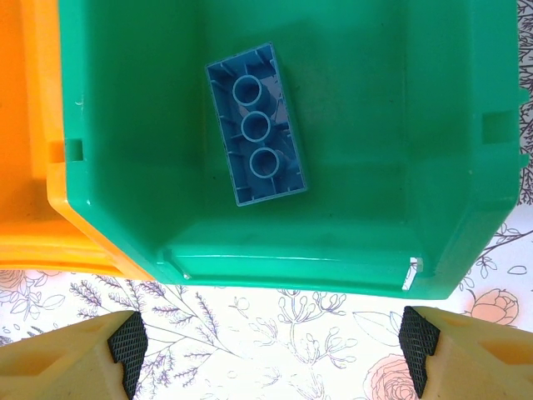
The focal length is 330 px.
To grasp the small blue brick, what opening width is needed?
roughly 3.0 cm
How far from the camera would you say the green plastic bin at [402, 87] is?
roughly 14.4 cm
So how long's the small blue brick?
roughly 6.3 cm
